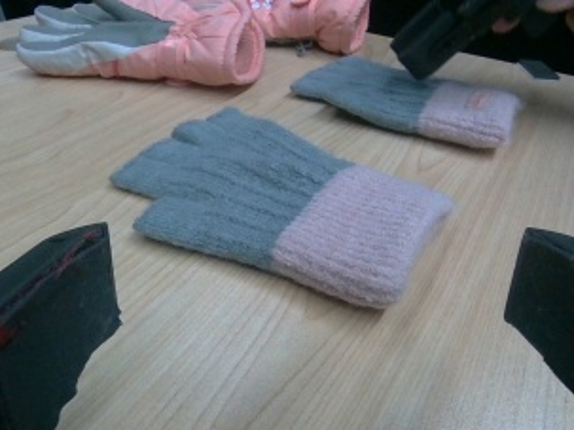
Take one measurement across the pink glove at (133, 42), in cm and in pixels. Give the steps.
Real size: about 19.6 cm
Opposite edges: (19, 42), (264, 42)
Size in the image = 264 - 19 = 245 px
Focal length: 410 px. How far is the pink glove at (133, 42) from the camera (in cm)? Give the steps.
Depth = focal length * real size / size in the image = 410 * 19.6 / 245 = 32.8 cm
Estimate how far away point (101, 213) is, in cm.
20.0
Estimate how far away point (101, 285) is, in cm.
8.4
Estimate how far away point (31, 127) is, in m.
0.264
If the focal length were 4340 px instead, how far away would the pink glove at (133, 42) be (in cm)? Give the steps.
Depth = focal length * real size / size in the image = 4340 * 19.6 / 245 = 347.2 cm
